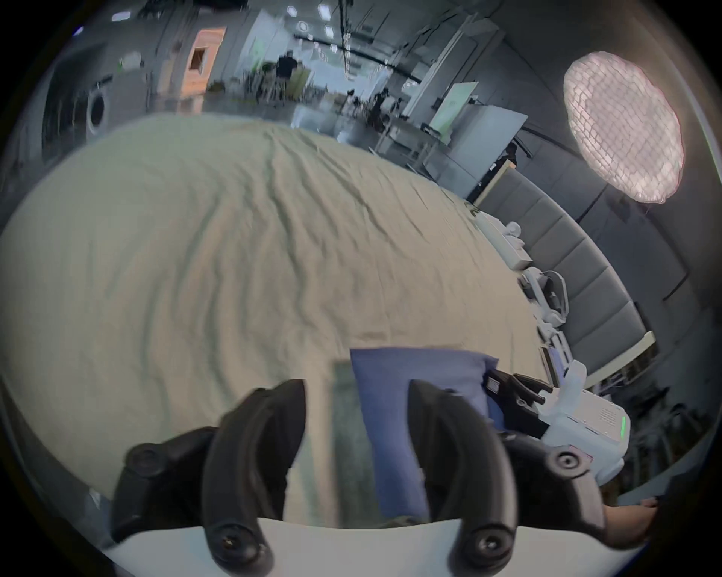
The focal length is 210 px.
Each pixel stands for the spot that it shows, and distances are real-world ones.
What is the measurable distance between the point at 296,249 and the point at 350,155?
619 mm

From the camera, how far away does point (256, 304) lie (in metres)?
0.202

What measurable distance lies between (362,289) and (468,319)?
220mm

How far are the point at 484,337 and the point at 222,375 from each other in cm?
40.4

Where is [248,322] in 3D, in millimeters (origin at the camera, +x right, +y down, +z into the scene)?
(-109, 32, 187)

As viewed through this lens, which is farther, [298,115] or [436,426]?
[298,115]

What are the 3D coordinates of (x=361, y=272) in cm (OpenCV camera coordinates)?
(0.0, -2.4, 30.5)

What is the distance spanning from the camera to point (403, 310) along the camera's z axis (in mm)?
297

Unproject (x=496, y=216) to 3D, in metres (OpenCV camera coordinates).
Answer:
(0.765, -0.413, 1.014)

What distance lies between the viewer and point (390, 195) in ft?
1.852

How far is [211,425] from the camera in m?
0.115

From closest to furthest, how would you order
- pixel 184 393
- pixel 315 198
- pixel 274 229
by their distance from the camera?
pixel 184 393, pixel 274 229, pixel 315 198

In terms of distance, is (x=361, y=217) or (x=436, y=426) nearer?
(x=436, y=426)

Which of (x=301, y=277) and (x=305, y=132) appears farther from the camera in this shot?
(x=305, y=132)

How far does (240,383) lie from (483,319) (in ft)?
1.397

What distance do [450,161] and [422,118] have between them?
2.538 m

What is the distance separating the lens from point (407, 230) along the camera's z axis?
1.526 ft

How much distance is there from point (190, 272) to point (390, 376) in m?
0.235

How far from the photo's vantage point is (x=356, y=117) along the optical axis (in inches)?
196.01

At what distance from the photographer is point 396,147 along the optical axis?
14.309ft

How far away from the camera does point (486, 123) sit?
2261 millimetres

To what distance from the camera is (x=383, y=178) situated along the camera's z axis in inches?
25.84

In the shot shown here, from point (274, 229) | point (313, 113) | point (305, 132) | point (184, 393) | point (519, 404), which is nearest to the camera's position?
point (184, 393)
